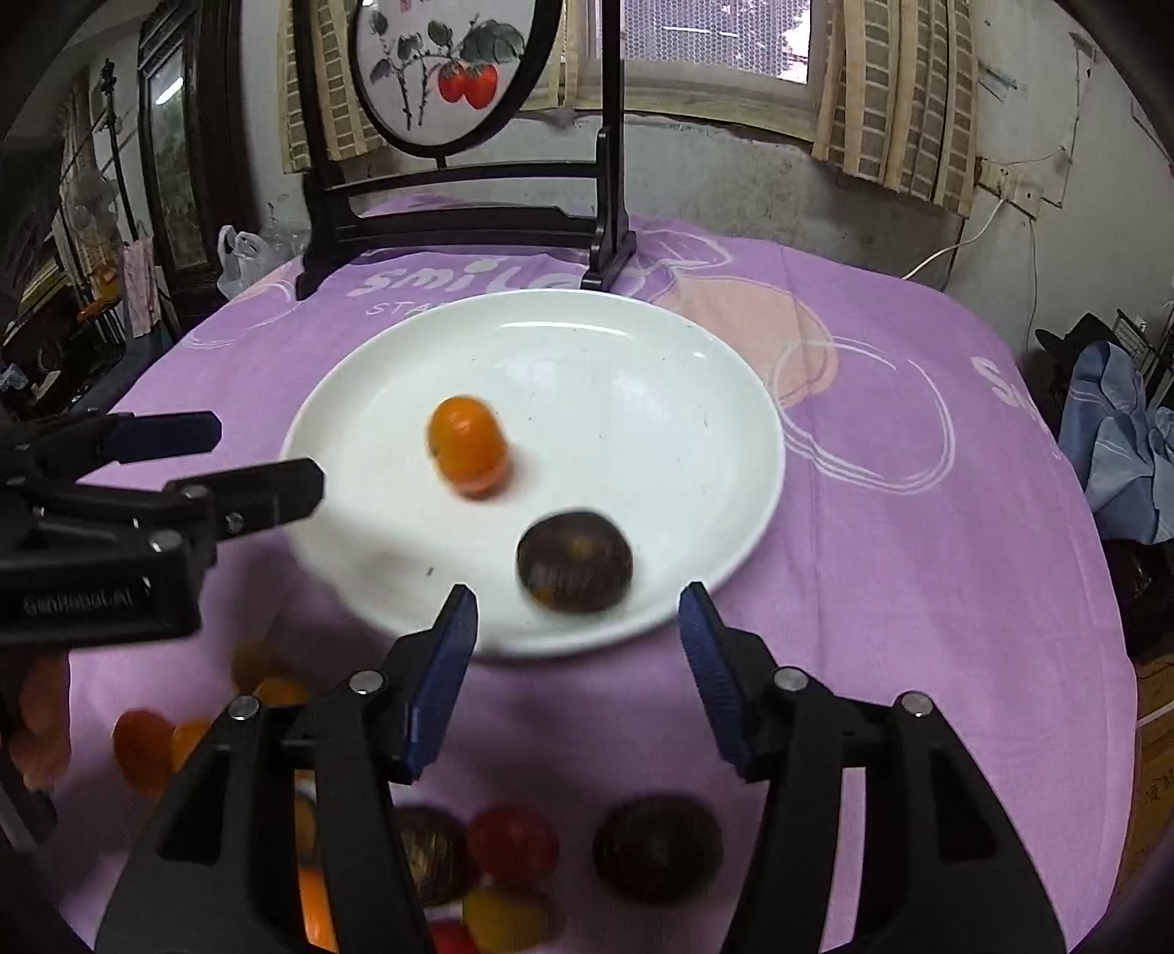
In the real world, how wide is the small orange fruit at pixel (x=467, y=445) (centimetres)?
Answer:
3.1 cm
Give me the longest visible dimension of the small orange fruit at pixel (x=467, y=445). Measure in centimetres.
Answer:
4.5 cm
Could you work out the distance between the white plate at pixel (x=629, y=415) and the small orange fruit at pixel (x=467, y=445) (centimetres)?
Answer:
10.2 cm
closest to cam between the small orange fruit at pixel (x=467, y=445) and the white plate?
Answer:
the small orange fruit
